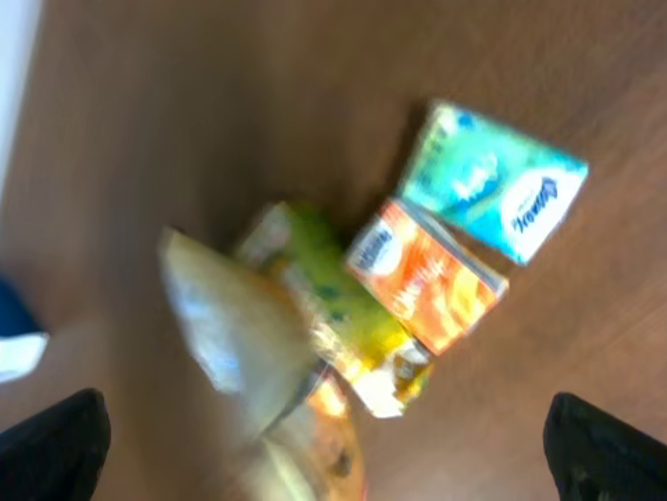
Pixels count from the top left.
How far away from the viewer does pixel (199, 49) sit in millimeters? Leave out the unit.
317
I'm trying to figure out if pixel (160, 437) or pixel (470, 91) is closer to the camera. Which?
pixel (470, 91)
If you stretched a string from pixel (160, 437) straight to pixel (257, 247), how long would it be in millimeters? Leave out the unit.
275
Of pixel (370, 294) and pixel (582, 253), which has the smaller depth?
pixel (582, 253)
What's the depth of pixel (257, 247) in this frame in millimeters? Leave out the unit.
288
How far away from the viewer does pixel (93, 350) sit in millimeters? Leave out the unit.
472
